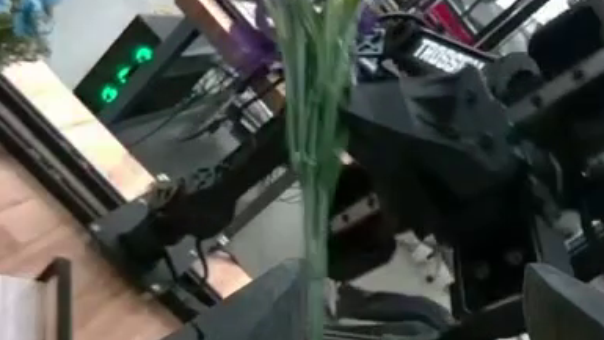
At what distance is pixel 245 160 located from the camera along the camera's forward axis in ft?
2.021

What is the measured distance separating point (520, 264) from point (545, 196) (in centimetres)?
3.6

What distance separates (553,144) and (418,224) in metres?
0.074

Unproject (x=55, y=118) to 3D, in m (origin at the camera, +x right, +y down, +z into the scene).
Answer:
(-0.352, -0.073, 0.796)

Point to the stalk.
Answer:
[312, 229]

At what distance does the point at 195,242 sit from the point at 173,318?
0.126m

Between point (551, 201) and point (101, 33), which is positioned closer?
point (551, 201)

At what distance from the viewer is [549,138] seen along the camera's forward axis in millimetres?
218

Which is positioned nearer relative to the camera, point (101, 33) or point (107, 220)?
point (107, 220)

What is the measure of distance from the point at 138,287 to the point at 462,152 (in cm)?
59.3

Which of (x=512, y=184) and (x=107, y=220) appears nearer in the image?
(x=512, y=184)

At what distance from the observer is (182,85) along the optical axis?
91.14 inches

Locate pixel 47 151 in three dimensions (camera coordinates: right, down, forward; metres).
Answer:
(-0.340, -0.024, 0.744)

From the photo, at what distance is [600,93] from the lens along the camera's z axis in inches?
7.91

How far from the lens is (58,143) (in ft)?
2.477

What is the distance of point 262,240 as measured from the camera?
2.706 m

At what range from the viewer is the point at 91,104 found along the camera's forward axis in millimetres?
2224

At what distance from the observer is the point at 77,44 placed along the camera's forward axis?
2.563 meters
